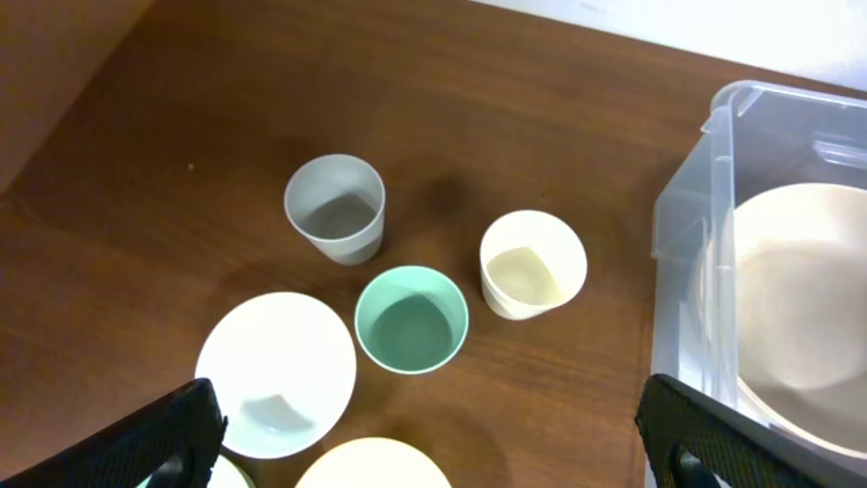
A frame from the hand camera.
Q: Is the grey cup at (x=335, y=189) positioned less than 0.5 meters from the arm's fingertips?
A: yes
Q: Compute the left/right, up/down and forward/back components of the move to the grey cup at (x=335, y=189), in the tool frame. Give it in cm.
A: Using the gripper's own axes, the move from the fingertips to the grey cup at (x=335, y=189) is 8.8 centimeters left, 5.4 centimeters down and 30.0 centimeters forward.
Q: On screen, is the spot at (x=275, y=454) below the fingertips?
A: Yes.
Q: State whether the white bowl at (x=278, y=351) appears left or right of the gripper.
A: Left, I think.
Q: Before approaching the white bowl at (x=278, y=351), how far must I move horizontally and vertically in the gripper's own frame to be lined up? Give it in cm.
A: It's 13.4 centimeters left and 17.5 centimeters down in the gripper's frame.
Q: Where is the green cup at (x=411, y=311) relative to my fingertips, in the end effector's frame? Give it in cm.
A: Measured from the fingertips in the gripper's frame, the green cup at (x=411, y=311) lies 2.1 centimeters left, 14.6 centimeters down and 24.6 centimeters forward.
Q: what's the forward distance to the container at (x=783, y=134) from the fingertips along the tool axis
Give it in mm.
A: 269 millimeters.
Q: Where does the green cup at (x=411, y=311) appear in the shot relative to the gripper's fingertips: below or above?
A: In the shot, the green cup at (x=411, y=311) is above the gripper's fingertips.
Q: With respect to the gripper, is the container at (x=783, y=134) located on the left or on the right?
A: I'm going with right.
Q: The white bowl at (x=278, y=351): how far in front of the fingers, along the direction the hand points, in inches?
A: 8.9 inches along the approach axis.
